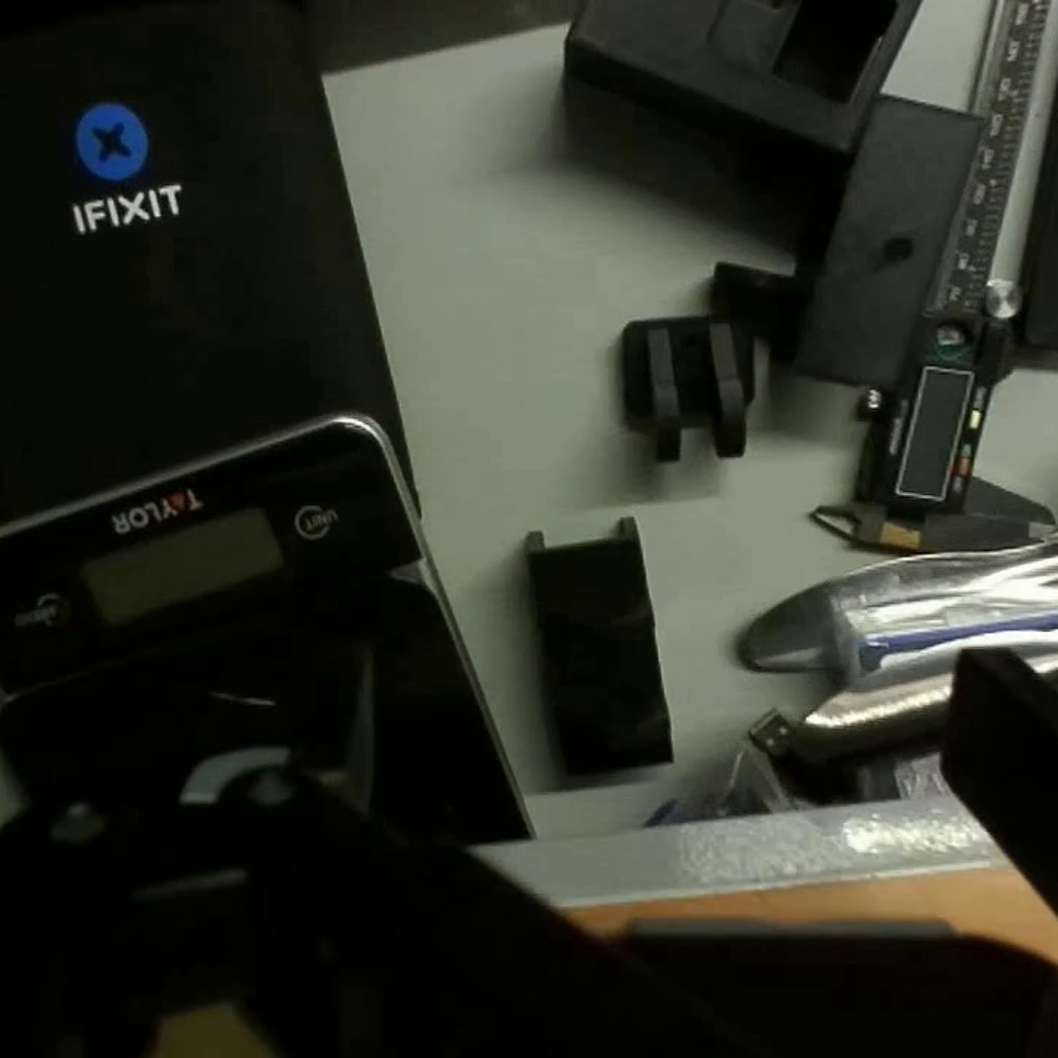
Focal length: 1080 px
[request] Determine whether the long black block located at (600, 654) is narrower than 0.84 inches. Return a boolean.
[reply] False
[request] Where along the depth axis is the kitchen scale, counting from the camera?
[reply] 13.6 inches
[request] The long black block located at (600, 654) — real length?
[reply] 3.1 inches
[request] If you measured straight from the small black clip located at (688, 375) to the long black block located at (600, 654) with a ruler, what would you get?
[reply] 3.7 inches
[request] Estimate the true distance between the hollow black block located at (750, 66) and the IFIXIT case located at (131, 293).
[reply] 7.4 inches
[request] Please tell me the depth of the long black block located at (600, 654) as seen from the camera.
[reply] 13.9 inches
